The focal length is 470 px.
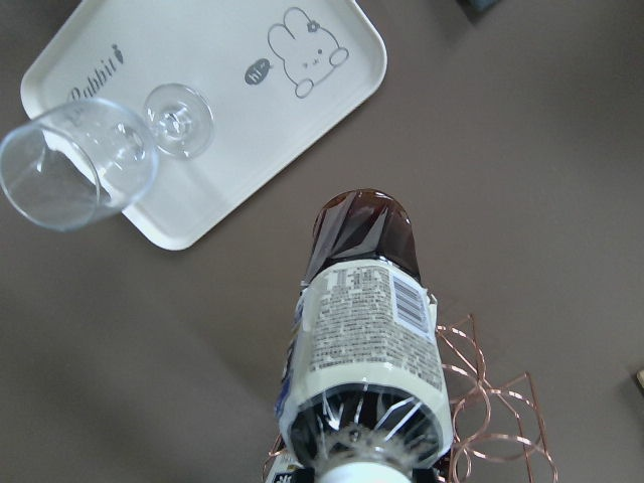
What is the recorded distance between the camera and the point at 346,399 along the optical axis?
0.474 ft

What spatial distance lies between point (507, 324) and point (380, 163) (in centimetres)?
22.9

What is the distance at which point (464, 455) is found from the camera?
0.59 m

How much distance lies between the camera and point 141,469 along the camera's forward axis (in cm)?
67.1

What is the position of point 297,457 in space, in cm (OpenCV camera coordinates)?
(-0.9, 7.1, 15.3)

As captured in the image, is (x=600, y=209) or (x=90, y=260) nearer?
(x=600, y=209)

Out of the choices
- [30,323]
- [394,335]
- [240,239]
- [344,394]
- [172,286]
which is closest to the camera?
[344,394]

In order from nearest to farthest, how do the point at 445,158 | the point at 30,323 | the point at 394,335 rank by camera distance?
the point at 394,335, the point at 445,158, the point at 30,323

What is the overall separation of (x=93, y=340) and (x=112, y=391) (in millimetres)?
82

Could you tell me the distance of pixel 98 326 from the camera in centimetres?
57.3

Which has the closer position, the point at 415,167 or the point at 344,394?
the point at 344,394

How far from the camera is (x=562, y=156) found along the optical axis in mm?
433

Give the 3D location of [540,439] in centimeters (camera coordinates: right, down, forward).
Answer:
(26.6, 24.4, 56.7)

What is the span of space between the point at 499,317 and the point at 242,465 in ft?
1.33

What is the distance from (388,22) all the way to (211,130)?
19.3cm

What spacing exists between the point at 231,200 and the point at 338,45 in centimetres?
18.5

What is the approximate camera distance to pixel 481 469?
0.60 metres

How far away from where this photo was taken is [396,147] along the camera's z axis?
1.463ft

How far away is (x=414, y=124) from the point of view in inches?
17.17

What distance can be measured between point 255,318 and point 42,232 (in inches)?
10.21

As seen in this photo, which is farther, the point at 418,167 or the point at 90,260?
the point at 90,260

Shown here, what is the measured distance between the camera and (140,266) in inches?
20.92

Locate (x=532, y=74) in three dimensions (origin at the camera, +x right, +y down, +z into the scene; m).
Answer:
(0.184, -0.145, 0.409)
